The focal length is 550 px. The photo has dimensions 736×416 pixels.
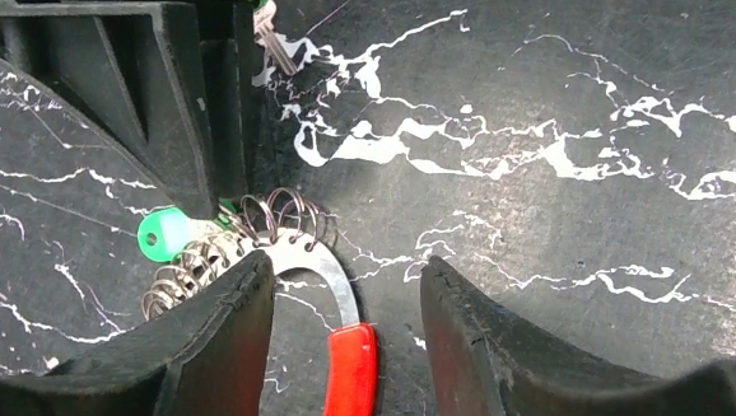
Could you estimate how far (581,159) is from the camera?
0.195m

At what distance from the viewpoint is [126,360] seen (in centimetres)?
7.4

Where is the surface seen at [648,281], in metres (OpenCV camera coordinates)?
(0.090, 0.024, 0.179)

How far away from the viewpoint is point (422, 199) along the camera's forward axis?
0.695 ft

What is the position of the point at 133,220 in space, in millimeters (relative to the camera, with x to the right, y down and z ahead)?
(-112, 6, 260)

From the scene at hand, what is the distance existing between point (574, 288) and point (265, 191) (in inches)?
5.08

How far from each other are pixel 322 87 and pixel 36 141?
0.175m

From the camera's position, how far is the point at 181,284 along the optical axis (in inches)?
9.33

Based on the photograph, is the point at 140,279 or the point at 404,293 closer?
the point at 404,293

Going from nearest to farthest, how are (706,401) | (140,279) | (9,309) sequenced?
(706,401) < (140,279) < (9,309)

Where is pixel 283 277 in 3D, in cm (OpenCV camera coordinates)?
(-3.5, 2.8, 22.5)

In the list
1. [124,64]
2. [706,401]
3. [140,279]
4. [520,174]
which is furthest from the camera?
[140,279]

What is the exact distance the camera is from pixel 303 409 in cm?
21.0

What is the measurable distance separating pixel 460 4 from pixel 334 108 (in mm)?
67

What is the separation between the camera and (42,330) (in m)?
0.265

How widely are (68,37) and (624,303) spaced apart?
0.206 metres

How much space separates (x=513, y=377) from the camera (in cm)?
6.7

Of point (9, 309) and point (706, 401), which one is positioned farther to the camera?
point (9, 309)

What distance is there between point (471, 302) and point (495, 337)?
0.058 feet

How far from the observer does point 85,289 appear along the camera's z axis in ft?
0.855

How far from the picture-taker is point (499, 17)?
0.218 metres

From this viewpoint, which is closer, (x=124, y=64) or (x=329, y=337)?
(x=124, y=64)

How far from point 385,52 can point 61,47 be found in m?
0.123
